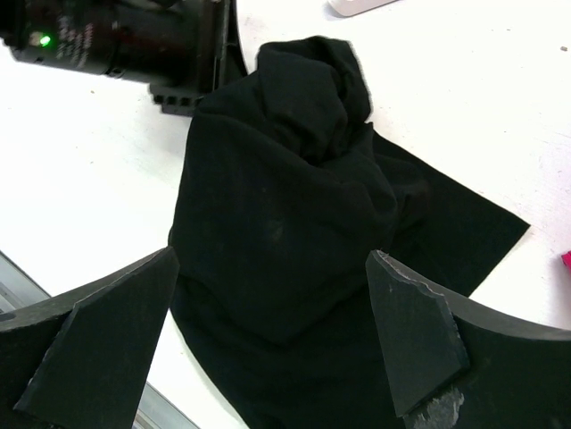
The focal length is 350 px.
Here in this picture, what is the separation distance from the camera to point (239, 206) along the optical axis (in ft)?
0.853

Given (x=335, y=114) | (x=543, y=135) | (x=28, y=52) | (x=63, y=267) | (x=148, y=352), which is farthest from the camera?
(x=63, y=267)

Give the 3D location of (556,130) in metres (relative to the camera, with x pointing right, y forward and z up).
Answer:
(0.251, 0.320, 0.083)

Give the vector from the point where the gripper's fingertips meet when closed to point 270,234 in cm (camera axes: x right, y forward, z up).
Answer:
(-0.5, 10.8, 0.6)

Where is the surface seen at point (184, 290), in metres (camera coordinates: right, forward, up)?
(-0.090, 0.308, -0.063)

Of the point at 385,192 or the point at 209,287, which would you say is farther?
the point at 209,287

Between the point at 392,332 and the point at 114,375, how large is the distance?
86 mm

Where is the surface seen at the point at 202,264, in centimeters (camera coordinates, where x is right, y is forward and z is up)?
(-6.8, 28.4, -3.6)

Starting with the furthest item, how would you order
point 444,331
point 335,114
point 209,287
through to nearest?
point 209,287
point 335,114
point 444,331

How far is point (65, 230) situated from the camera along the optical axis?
1.223ft

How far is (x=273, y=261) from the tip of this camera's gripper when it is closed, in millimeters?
111

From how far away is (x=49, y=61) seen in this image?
21.2 cm

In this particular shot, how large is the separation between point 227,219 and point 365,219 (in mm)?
102

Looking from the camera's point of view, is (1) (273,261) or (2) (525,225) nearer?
(1) (273,261)

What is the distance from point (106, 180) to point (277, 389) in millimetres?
285

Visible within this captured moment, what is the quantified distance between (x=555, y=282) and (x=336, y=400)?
0.198 m

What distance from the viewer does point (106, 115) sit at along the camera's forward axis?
42.0 centimetres

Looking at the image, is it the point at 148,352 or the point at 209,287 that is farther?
the point at 209,287

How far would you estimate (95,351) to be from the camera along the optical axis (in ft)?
0.283

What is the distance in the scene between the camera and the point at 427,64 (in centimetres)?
36.9

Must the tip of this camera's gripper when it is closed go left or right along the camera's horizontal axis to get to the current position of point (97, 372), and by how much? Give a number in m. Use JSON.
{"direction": "left", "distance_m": 0.041}

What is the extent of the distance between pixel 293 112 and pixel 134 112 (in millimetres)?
253

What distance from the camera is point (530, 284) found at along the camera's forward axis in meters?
0.280

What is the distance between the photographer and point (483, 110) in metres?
0.340

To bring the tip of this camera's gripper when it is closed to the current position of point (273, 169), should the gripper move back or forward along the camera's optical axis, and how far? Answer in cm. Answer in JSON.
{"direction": "forward", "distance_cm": 9.6}

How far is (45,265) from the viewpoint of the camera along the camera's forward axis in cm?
36.1

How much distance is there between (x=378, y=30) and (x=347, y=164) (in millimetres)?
225
